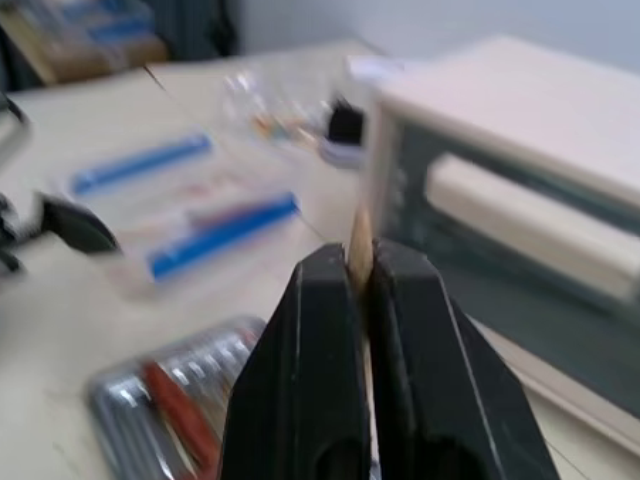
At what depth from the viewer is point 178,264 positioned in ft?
1.58

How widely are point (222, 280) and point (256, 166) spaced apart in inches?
7.96

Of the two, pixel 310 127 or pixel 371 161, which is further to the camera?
pixel 310 127

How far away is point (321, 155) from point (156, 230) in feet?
0.73

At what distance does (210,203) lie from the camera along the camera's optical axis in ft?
1.98

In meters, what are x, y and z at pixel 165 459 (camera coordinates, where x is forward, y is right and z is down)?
(0.368, -0.100, 0.141)

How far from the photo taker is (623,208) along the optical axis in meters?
0.29

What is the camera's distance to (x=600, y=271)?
0.927 ft

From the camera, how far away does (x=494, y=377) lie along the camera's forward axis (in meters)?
0.07

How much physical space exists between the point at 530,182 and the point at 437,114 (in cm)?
7.4

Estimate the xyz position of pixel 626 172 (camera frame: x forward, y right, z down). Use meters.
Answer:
(0.291, 0.162, -0.036)

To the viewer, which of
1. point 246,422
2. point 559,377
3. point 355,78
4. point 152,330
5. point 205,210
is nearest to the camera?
point 246,422

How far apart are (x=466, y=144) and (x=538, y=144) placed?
47 mm

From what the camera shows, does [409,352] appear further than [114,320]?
No

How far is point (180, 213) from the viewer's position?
586 mm

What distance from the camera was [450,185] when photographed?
12.83 inches

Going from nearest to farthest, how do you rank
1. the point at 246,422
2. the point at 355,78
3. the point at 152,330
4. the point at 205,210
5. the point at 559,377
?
the point at 246,422 < the point at 559,377 < the point at 152,330 < the point at 205,210 < the point at 355,78

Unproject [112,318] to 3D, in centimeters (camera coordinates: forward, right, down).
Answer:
(47.5, -17.4, 6.6)

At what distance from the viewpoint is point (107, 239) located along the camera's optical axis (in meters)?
0.39

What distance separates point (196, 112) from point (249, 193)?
237 mm

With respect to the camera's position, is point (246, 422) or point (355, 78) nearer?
point (246, 422)

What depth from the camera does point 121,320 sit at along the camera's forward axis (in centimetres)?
47.4

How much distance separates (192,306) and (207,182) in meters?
0.20
